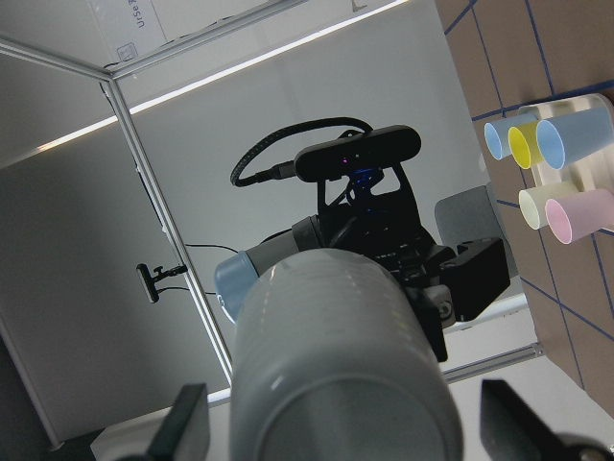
From the camera's point of view, which is nearer: the surface at (303,30) or the surface at (500,175)?
Answer: Looks like the surface at (500,175).
From the camera's point of view, which is nearer: the surface at (296,39) or the surface at (491,293)?
Answer: Looks like the surface at (491,293).
1 m: is the surface at (88,185) farther than that from the camera?
Answer: yes
How far does the surface at (190,158) lie from the point of view of this shot in meters? Round it.
Answer: Roughly 2.5 m from the viewpoint.
What distance is there between the surface at (264,90) and the surface at (303,30) in meters? Round it.
Answer: About 0.4 m apart.
